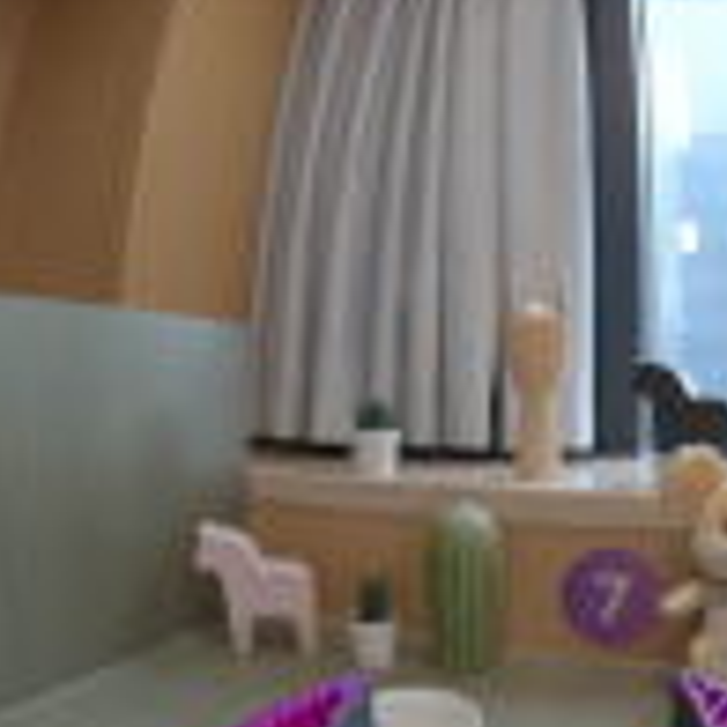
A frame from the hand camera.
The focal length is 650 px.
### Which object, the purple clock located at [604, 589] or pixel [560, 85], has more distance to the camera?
Farther: pixel [560, 85]

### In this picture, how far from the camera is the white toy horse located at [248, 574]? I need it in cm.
I'd estimate 71.9 centimetres.

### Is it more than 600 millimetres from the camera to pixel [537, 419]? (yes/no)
Yes.

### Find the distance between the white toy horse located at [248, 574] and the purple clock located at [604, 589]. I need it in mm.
I'd say 406 millimetres.

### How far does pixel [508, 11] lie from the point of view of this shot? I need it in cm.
Its depth is about 110.8 centimetres.

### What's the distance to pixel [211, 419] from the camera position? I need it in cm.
Pixel [211, 419] sits about 83.2 centimetres away.

